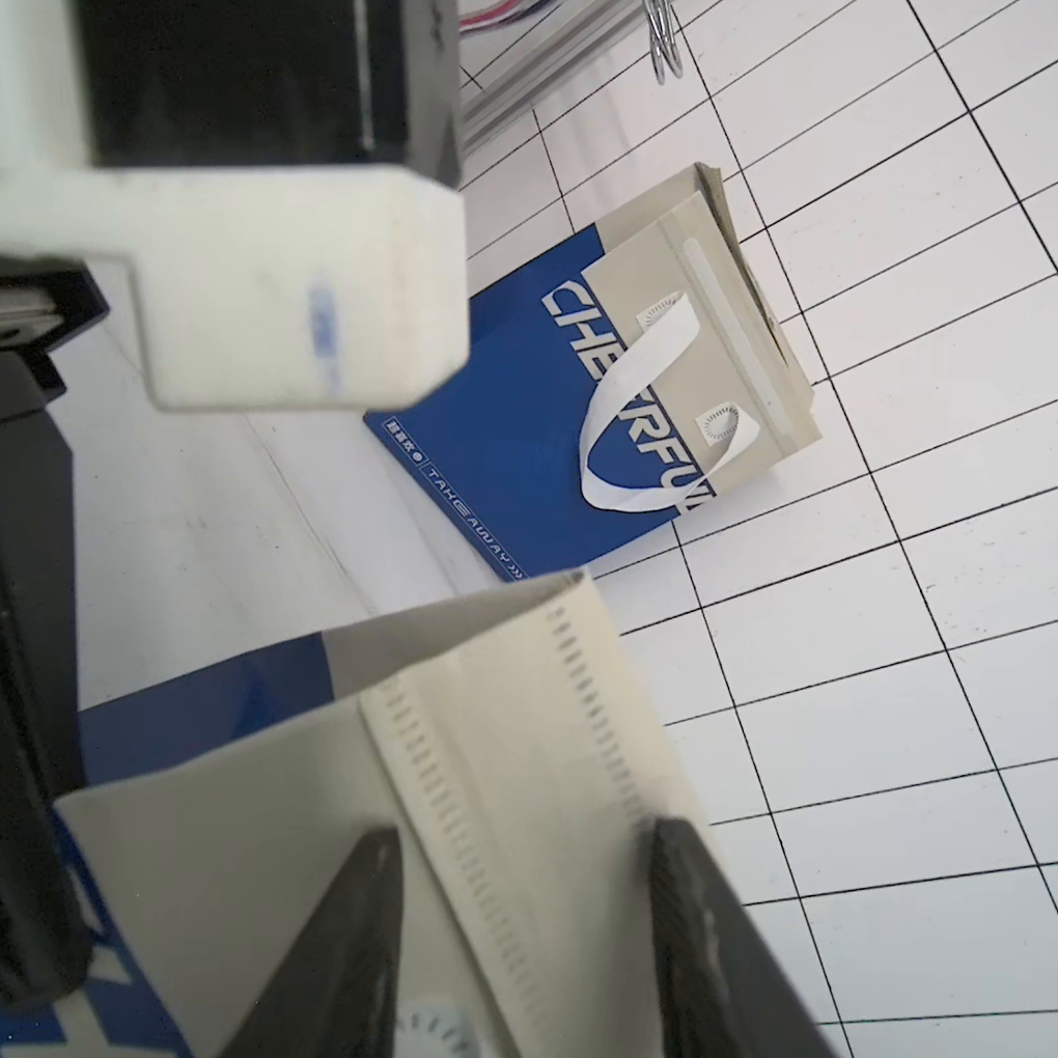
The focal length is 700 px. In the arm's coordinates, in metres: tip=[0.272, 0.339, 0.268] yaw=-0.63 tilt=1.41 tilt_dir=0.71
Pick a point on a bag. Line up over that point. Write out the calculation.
Bag: pixel (245, 847)
Spot straight below the gripper: (527, 861)
Offset right in the picture ≈ -0.021 m
Offset up in the picture ≈ 0.002 m
Picture right, in the arm's axes = (cos(yaw), sin(yaw)) = (cos(-0.63), sin(-0.63)) = (0.808, -0.589)
Picture up, in the arm's axes = (-sin(yaw), cos(yaw)) = (0.589, 0.808)
Move = offset right × picture right + offset up × picture up = -0.021 × (0.808, -0.589) + 0.002 × (0.589, 0.808) = (-0.016, 0.014) m
Target = tip + move = (0.272, 0.339) + (-0.016, 0.014) = (0.256, 0.353) m
Length of the move = √((-0.016)² + 0.014²) = 0.021 m
Lined up before the move (within 0.02 m)? 0.021 ≥ 0.02, so no
